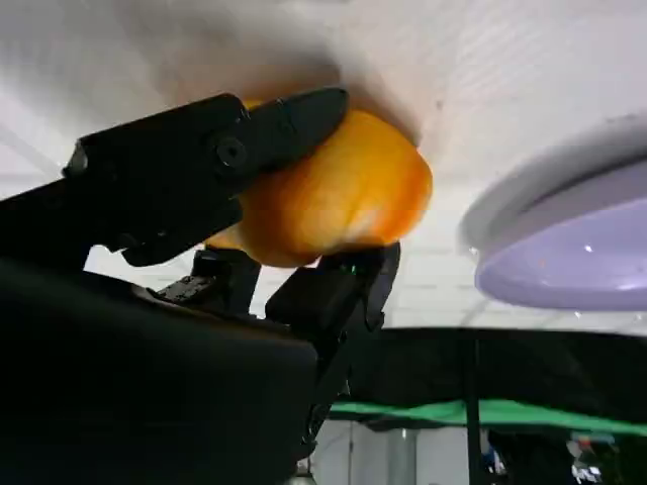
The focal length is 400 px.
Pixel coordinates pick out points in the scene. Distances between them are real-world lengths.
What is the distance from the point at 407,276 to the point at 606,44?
0.218 m

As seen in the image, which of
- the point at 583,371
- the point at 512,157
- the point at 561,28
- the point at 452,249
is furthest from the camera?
the point at 583,371

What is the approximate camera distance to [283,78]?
4.89 inches

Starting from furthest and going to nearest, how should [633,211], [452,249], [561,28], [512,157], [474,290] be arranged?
[474,290]
[452,249]
[633,211]
[512,157]
[561,28]

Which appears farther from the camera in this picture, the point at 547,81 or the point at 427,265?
the point at 427,265

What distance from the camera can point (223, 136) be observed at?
0.269 ft

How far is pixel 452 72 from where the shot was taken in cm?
11.8

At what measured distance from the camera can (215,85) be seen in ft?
0.422

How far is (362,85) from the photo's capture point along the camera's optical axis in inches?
4.93

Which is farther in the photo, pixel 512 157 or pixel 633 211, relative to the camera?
pixel 633 211

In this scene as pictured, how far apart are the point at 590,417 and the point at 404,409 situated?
35.7 cm

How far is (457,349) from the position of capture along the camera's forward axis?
78.2cm

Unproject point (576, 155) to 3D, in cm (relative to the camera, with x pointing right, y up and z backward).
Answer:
(9.8, 3.6, -15.2)

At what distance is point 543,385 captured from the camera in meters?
0.759

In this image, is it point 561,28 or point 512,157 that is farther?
point 512,157

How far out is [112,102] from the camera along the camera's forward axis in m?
0.140

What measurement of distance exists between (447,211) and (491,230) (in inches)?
1.43

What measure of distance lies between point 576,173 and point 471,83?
0.076 metres

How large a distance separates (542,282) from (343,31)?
23.3cm

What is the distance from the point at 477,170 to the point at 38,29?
15.9cm

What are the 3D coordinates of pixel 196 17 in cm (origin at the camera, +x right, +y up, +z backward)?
(-3.4, 6.2, -10.6)

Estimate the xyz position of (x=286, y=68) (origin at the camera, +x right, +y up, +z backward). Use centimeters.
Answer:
(-1.1, 5.5, -12.1)

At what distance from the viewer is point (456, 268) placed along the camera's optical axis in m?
0.286
